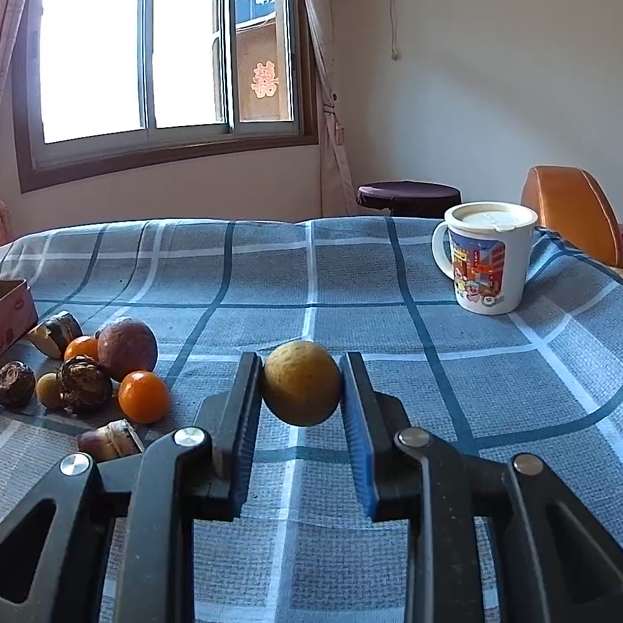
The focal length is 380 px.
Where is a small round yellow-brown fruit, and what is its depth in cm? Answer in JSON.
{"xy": [300, 385], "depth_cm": 10.4}
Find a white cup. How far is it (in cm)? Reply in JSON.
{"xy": [487, 233], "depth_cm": 31.9}
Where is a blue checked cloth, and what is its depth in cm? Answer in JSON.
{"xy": [592, 380], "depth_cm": 21.4}
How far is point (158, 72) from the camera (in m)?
1.531
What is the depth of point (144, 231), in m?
0.518
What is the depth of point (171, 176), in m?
1.588
